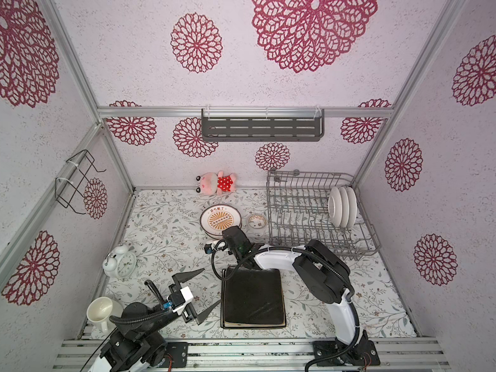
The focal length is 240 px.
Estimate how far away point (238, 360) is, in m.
0.749
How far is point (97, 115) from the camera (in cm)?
93.2
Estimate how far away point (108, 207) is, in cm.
107.0
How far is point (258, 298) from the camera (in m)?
0.821
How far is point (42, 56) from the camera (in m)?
0.694
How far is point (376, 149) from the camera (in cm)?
107.1
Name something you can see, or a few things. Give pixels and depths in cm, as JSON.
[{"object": "white alarm clock", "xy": [121, 263], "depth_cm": 87.2}, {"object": "pink plush toy", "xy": [208, 183], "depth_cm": 116.2}]
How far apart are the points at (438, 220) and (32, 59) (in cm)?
132.9
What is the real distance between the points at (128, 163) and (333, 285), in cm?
104.3
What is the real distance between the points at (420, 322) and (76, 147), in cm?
140.0
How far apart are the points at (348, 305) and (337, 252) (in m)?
0.438
